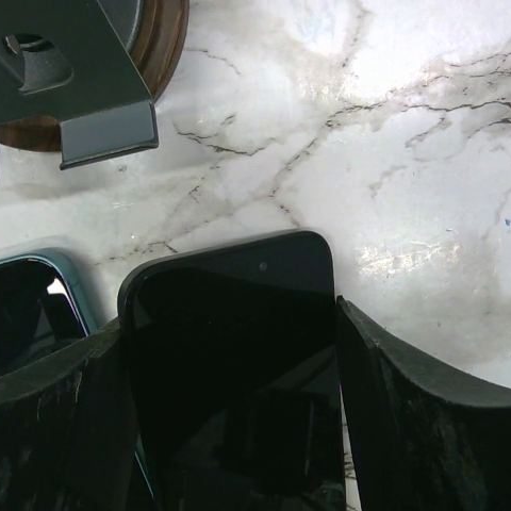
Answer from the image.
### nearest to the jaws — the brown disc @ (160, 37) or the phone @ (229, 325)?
phone

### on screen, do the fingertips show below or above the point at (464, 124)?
below

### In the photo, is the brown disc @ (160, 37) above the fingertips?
yes

